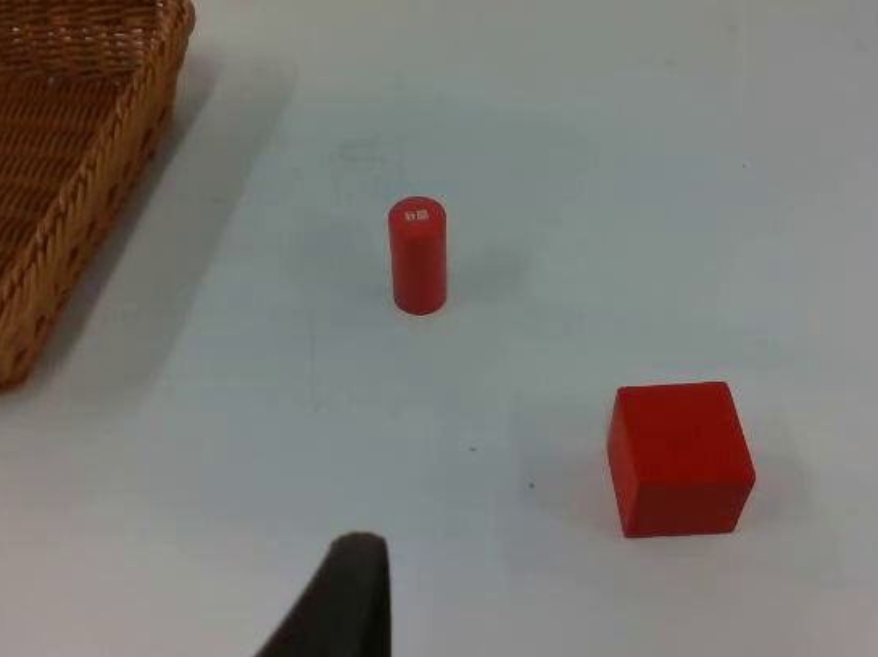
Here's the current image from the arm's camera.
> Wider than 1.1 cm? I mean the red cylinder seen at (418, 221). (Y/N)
Y
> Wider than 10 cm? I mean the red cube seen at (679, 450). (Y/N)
N
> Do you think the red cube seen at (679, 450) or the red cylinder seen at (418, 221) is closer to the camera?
red cube
